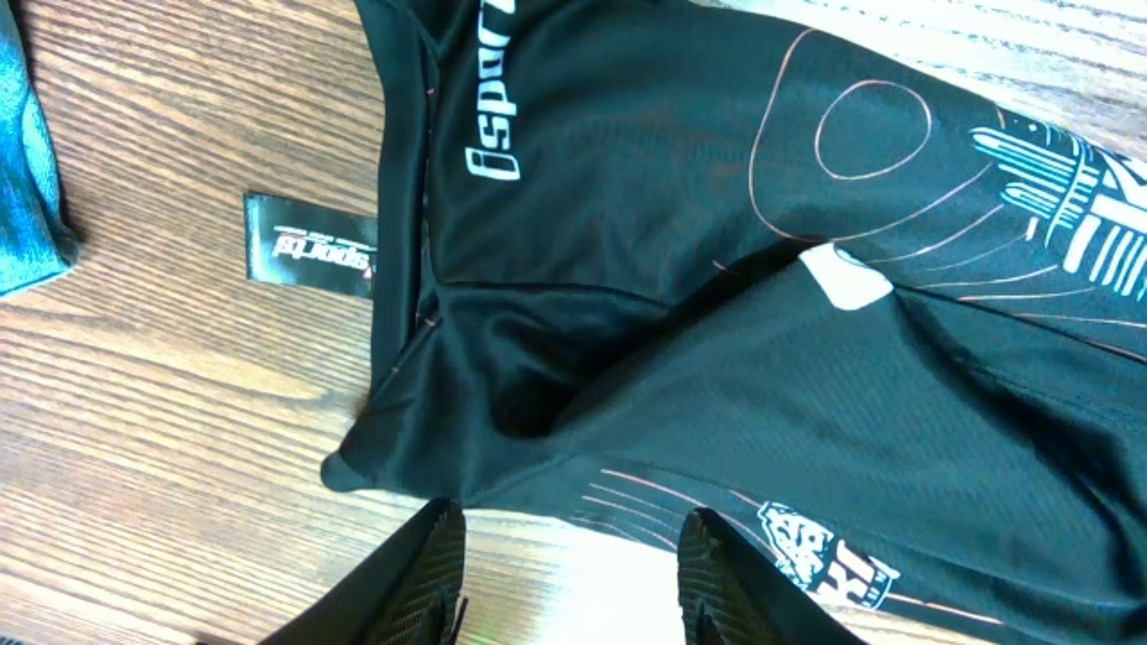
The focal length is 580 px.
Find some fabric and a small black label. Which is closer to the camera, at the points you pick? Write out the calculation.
Fabric: at (762, 278), depth ~ 17.0 cm
Small black label: at (312, 242), depth ~ 19.0 cm
Compare the depths: 17.0 < 19.0
Closer: fabric
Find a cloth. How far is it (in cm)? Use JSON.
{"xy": [38, 240], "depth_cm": 18.1}
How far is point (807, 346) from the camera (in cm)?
17.3
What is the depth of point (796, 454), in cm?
18.5
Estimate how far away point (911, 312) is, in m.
0.172
